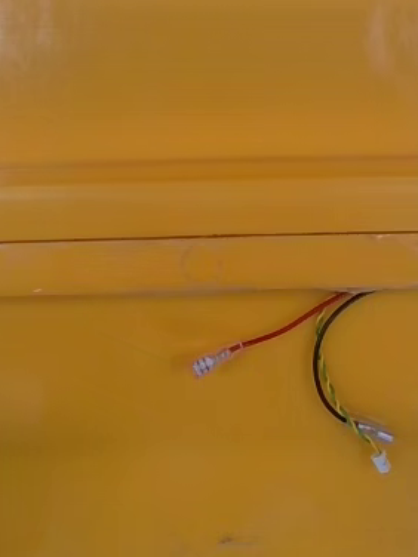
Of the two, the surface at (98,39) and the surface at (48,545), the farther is the surface at (48,545).
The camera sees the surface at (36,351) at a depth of 23.9 centimeters.
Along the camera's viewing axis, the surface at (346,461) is 24.5 centimeters out.
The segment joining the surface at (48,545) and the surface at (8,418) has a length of 6.4 centimeters.
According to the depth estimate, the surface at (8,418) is 24.5 centimeters from the camera.
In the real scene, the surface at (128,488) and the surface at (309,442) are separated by 8.1 centimeters, point to point.
